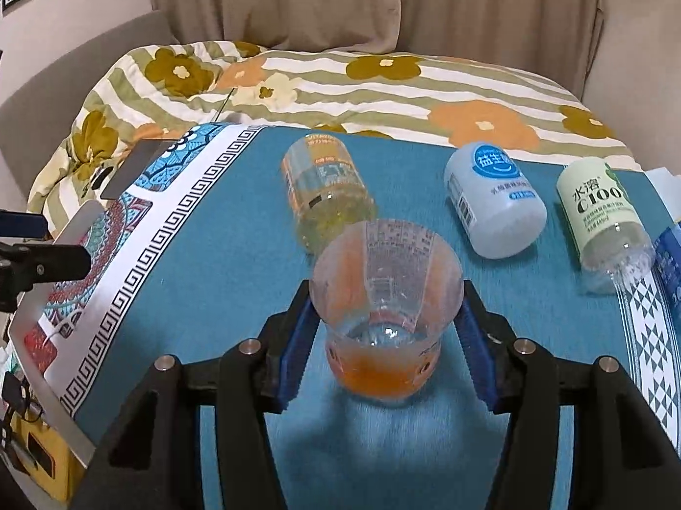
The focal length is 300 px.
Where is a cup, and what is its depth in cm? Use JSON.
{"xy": [387, 281], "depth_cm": 10.5}
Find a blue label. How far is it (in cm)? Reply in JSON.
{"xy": [491, 162], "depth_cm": 20.6}
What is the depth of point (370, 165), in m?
0.30
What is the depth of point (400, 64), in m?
0.97
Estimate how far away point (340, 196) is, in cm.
18.5
